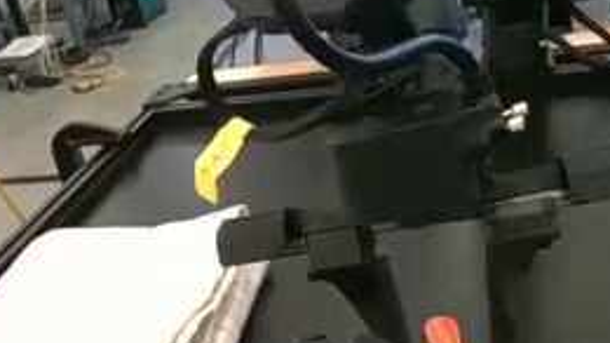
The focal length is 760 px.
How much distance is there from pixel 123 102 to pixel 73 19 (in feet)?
3.428

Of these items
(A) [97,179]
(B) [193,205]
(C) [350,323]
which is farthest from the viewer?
(A) [97,179]

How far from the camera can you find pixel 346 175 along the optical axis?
28.1 cm

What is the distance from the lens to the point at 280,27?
0.854 ft

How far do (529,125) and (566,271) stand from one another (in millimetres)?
220

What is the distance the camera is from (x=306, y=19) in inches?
10.02

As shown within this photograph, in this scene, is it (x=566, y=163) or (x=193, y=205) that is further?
(x=193, y=205)

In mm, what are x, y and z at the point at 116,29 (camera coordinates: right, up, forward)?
(-1205, 892, 4878)

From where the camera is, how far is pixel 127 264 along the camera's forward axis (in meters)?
0.470

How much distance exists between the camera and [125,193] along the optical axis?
660mm

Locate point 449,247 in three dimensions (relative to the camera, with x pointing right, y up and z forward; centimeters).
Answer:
(9.3, -5.0, 49.5)

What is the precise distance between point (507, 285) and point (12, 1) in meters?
4.806

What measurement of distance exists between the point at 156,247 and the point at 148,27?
4.647 m

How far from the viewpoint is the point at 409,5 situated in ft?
0.993

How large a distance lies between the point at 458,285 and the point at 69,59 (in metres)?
4.398

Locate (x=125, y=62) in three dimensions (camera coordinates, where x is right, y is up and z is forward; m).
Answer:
(-1.019, 0.609, 4.327)

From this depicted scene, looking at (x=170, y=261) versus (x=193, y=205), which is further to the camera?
(x=193, y=205)

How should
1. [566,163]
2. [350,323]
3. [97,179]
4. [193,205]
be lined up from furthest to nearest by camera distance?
[97,179] → [193,205] → [350,323] → [566,163]

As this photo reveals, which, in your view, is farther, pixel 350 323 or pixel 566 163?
pixel 350 323

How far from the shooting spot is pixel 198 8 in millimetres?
5074

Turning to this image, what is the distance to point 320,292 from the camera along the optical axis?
0.471 m

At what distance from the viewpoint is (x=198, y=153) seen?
0.717m

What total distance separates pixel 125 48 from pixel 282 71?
393.2 cm
